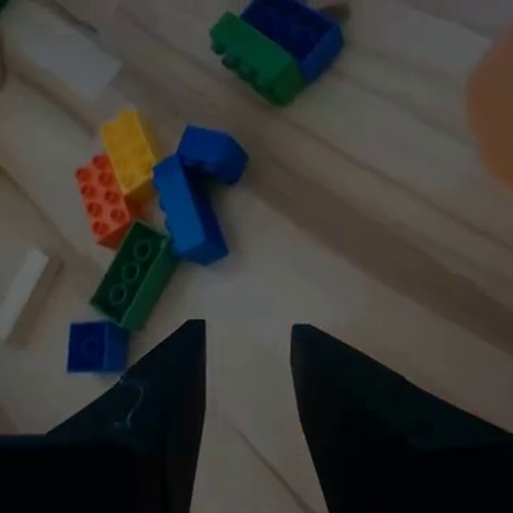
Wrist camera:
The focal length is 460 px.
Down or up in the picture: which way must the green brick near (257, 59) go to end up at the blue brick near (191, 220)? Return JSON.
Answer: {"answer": "down"}
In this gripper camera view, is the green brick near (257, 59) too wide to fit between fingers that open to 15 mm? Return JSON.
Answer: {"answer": true}
